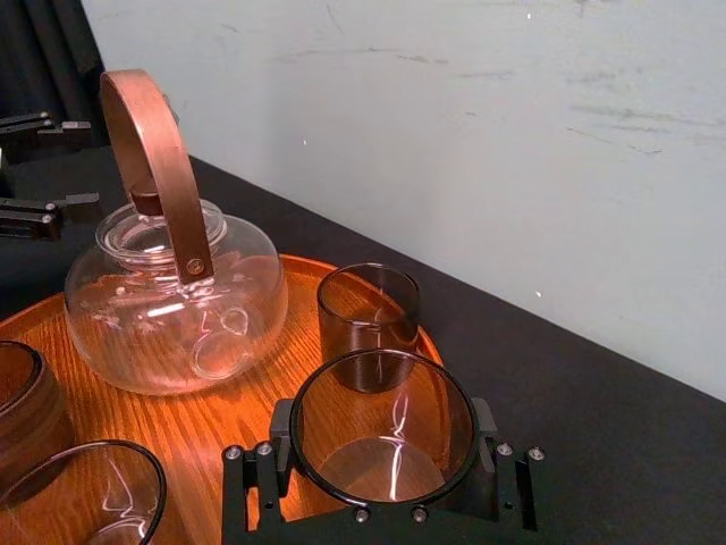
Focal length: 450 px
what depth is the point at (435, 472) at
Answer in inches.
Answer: ~7 inches.
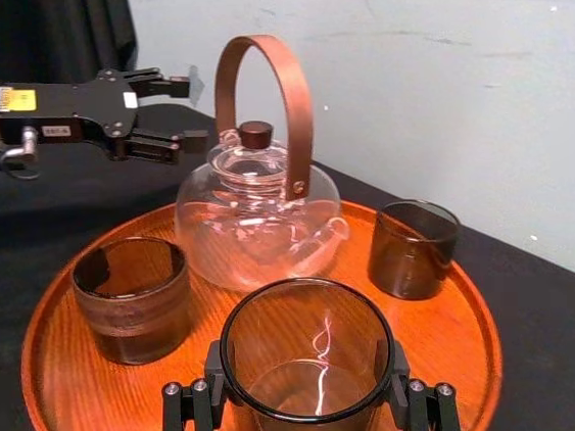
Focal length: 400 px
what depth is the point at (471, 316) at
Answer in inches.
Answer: ~12 inches.
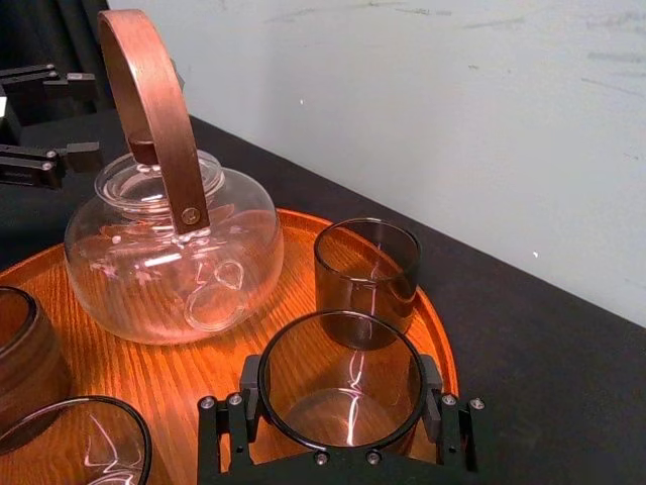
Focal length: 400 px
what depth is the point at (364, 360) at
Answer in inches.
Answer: ~8 inches.
